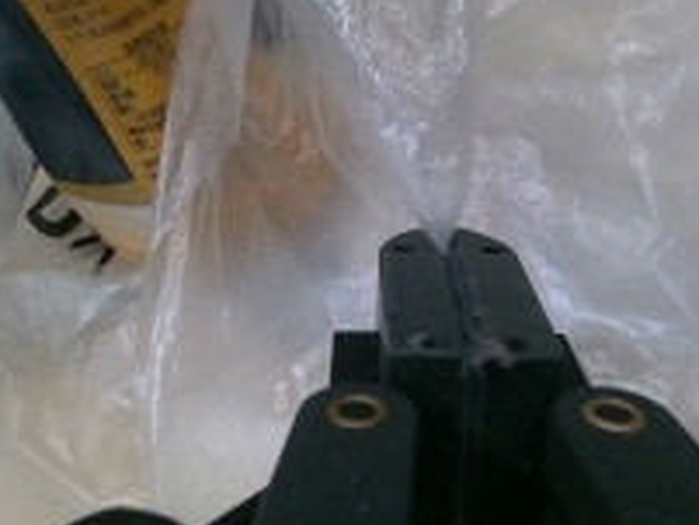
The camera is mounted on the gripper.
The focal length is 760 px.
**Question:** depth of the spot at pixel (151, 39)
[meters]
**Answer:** 0.090 meters

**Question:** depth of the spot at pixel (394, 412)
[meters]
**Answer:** 0.073 meters

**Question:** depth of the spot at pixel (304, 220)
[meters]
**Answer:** 0.147 meters

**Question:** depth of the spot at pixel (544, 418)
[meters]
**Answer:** 0.076 meters

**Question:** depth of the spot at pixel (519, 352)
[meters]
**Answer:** 0.077 meters

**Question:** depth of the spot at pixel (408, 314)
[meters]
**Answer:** 0.086 meters

